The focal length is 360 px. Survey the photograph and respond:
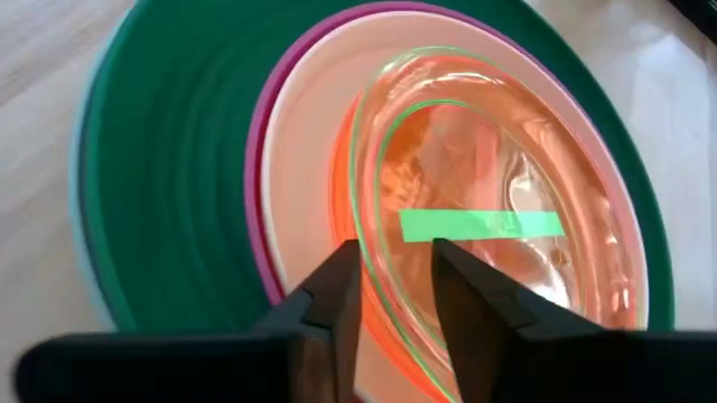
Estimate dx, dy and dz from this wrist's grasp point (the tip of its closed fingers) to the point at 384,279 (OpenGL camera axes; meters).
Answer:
(-0.001, -0.008, -0.018)

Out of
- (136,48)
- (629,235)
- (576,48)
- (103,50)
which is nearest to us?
(136,48)

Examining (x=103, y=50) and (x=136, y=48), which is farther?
(x=103, y=50)

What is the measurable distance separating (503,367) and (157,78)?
0.409ft

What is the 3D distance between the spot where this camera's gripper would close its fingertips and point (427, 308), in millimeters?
34

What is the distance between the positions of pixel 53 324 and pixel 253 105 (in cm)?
9.6

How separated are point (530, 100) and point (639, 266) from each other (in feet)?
0.299

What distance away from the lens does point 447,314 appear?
8.8 cm

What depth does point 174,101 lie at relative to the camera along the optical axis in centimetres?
12.1

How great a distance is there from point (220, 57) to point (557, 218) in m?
0.160

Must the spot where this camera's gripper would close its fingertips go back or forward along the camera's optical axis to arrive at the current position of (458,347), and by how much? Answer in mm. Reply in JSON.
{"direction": "back", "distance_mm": 27}

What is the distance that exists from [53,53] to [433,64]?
149 mm

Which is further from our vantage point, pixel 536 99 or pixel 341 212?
pixel 536 99

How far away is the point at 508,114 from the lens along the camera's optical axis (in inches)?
6.80

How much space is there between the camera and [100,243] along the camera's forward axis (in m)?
0.087

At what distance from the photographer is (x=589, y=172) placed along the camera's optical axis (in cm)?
17.4

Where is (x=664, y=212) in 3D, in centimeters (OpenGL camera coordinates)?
(21.3, -0.7, -24.9)

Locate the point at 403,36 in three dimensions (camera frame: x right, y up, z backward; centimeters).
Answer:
(2.0, 7.0, -15.3)

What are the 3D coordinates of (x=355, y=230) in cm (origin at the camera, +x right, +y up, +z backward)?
(-0.1, -1.0, -12.6)

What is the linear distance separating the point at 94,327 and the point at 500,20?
0.749 ft

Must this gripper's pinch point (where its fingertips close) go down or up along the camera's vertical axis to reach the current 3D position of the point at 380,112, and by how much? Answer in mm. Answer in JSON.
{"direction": "up", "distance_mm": 54}

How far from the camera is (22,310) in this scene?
0.351 feet

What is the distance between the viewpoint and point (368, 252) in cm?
12.6

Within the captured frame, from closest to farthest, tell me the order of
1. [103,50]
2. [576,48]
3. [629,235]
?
[103,50]
[629,235]
[576,48]

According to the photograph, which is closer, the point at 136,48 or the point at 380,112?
the point at 136,48

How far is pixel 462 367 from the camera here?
8.0cm

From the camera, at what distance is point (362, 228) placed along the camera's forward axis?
128 millimetres
